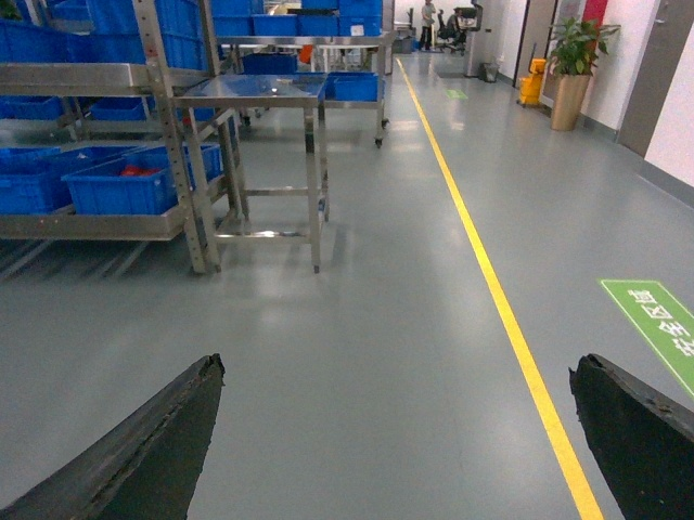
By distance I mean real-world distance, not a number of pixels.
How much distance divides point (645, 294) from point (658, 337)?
0.32 meters

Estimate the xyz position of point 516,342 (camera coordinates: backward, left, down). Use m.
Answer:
(-1.621, -0.605, 0.274)

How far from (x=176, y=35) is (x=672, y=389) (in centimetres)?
235.3

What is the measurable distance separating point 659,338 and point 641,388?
1936 mm

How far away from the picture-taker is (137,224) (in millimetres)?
1755

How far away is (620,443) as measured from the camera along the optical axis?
84mm

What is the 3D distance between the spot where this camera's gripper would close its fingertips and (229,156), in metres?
2.44

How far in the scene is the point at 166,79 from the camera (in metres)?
1.60

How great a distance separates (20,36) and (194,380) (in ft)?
7.09

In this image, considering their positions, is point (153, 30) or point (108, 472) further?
point (153, 30)

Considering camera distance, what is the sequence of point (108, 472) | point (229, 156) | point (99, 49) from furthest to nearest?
point (229, 156)
point (99, 49)
point (108, 472)

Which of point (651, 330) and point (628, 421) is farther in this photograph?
point (651, 330)

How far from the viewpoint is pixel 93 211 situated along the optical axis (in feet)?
5.77

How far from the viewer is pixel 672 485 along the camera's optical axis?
2.90 inches

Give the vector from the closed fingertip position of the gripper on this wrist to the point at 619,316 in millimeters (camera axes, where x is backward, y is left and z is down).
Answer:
(-1668, -1074, 170)

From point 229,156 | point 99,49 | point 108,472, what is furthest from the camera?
point 229,156

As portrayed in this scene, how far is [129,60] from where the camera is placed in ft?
6.17

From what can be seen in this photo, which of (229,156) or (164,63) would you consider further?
(229,156)

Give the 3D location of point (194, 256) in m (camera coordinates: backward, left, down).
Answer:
(-1.981, 0.724, -0.061)

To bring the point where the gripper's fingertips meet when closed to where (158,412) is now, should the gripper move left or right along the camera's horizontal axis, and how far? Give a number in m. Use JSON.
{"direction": "left", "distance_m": 0.044}

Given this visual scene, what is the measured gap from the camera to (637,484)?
8.1 cm

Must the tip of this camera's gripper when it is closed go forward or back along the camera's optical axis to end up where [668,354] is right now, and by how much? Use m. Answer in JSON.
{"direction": "forward", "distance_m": 1.474}

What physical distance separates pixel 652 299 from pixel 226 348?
1792 mm

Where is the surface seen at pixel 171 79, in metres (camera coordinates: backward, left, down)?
(-1.663, 0.698, -0.730)

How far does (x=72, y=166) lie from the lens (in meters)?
1.94

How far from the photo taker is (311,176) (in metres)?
1.81

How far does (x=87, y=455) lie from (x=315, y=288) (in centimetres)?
189.5
